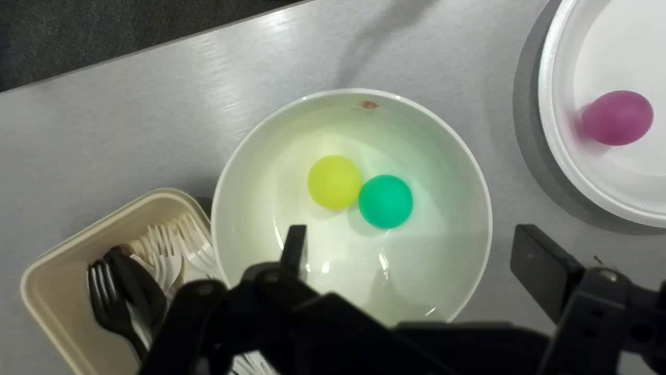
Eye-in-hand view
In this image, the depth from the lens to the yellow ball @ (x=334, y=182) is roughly 0.273 m.
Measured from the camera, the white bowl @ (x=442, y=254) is 0.275 m away.
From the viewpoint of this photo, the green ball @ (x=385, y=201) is 0.269 m away.
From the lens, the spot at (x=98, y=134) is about 0.305 m away.
